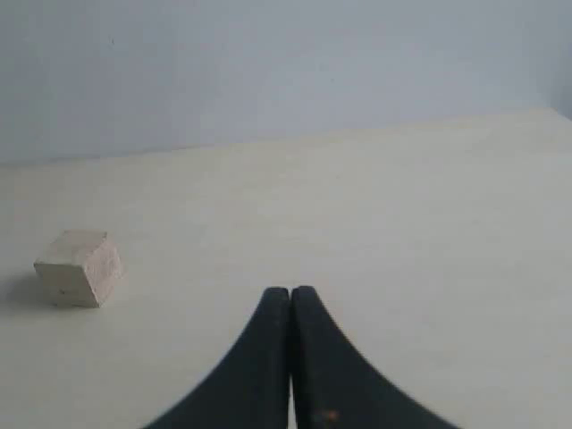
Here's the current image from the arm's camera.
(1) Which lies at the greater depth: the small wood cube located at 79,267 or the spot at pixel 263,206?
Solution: The spot at pixel 263,206
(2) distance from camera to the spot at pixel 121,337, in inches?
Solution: 14.7 in
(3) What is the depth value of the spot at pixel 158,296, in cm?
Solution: 41.2 cm
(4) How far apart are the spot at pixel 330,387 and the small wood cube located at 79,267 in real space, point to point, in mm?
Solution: 365 mm
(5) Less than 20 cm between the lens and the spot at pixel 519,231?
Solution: No
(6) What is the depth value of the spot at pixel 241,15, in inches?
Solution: 23.2 in
